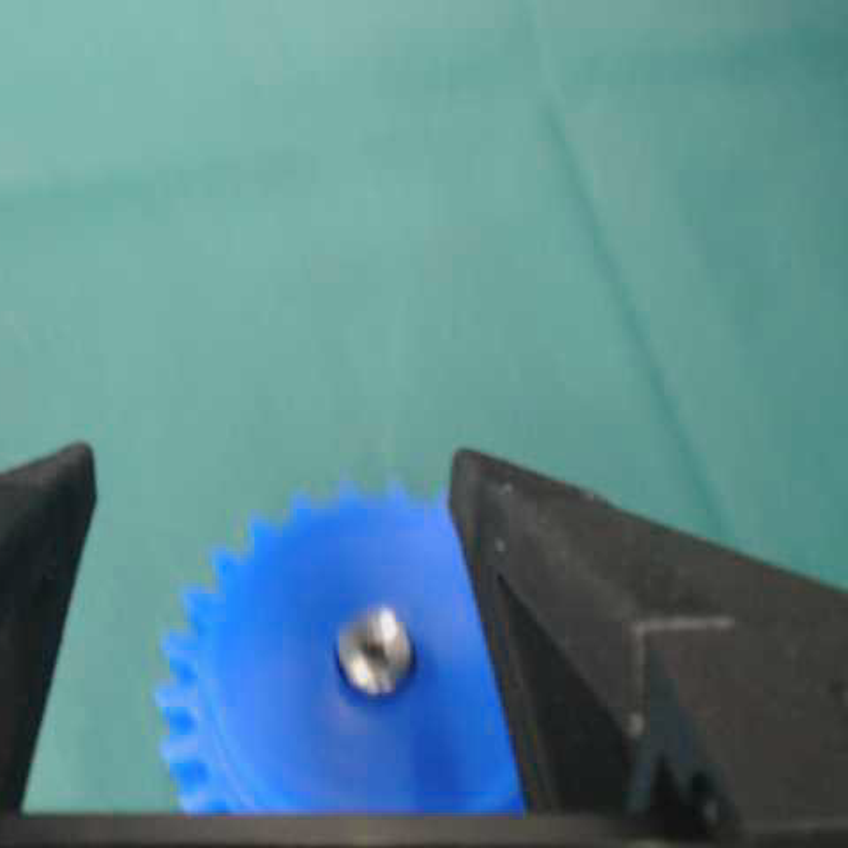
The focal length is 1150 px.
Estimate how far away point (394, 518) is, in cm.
20.2
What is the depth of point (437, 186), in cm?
29.6
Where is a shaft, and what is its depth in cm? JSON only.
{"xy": [377, 649], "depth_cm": 18.7}
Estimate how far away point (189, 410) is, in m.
0.27
